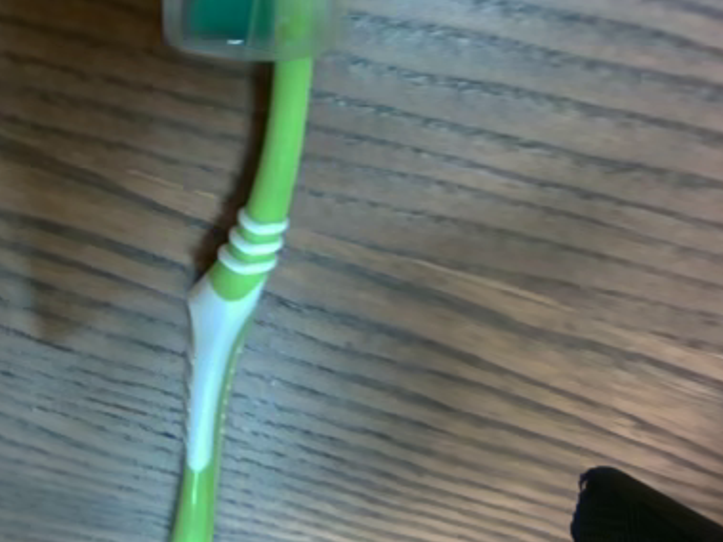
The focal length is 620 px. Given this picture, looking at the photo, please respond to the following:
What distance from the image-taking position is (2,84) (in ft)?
0.288

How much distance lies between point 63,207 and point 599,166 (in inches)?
3.59

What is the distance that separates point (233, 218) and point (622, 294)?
75 mm

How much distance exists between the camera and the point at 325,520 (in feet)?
0.450

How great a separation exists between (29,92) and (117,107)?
1.3 cm

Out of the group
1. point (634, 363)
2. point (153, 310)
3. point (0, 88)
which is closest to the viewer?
point (0, 88)

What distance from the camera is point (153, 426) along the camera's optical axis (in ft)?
0.390

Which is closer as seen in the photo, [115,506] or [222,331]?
[222,331]

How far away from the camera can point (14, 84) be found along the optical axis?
88mm

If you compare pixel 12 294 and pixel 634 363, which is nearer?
pixel 12 294

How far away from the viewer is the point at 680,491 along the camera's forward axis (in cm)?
15.1

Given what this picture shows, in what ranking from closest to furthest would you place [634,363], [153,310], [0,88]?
[0,88]
[153,310]
[634,363]

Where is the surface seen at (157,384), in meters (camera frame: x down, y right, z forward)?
(0.022, -0.039, 0.115)

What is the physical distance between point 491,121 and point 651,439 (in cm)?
8.2

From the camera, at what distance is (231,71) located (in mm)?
94

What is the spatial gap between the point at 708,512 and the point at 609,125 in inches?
3.98

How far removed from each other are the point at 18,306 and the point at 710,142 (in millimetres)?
124

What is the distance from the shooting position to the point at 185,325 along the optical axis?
0.111 metres

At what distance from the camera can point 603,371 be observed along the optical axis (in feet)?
0.432

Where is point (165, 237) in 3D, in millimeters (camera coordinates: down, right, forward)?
(-6, -34, 103)

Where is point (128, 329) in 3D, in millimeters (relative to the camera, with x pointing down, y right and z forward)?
(11, -43, 109)

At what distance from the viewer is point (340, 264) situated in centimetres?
11.1

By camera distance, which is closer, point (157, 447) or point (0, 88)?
point (0, 88)
